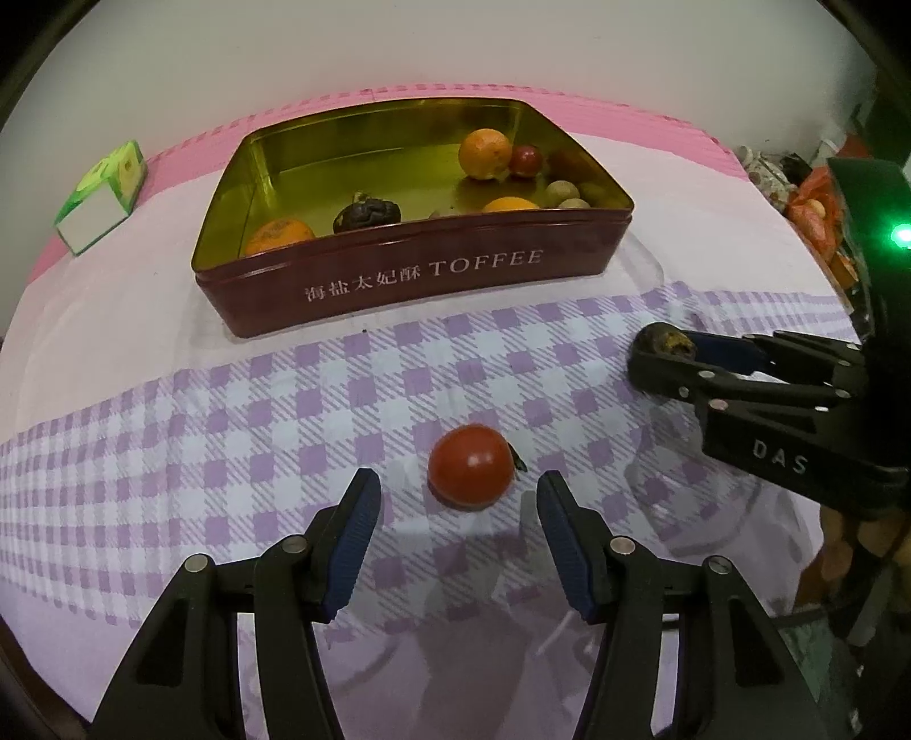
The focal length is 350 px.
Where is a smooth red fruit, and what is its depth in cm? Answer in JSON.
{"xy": [470, 468], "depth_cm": 12.0}
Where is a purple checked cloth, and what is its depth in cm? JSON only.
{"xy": [222, 461], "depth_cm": 13.2}
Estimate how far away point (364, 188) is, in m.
0.220
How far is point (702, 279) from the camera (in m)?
0.214
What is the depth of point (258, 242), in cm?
14.8
